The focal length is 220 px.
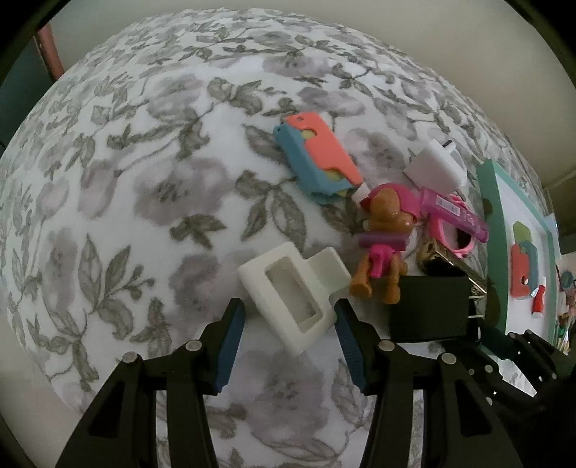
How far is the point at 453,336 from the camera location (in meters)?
0.102

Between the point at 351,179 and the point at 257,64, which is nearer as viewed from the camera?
the point at 351,179

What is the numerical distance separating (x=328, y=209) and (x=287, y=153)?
0.049m

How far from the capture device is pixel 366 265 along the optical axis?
11.4cm

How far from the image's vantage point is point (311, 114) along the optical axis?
0.476 ft

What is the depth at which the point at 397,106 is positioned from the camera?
0.199 metres

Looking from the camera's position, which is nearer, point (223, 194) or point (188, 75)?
point (223, 194)

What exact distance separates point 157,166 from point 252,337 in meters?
0.140

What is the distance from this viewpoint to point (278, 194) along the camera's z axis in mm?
146

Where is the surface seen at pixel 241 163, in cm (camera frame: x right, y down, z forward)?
(-3.3, -6.0, 14.9)

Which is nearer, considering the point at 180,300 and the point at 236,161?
the point at 180,300

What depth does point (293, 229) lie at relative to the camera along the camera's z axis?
0.464 feet

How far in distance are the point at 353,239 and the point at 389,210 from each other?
0.037 m

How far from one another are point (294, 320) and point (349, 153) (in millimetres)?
139

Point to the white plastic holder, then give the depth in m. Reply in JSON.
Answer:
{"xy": [292, 295], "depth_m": 0.109}

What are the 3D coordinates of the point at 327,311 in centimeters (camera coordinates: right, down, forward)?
(2.1, 3.3, 10.8)

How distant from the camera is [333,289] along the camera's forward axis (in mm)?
116

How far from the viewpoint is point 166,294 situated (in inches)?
4.73
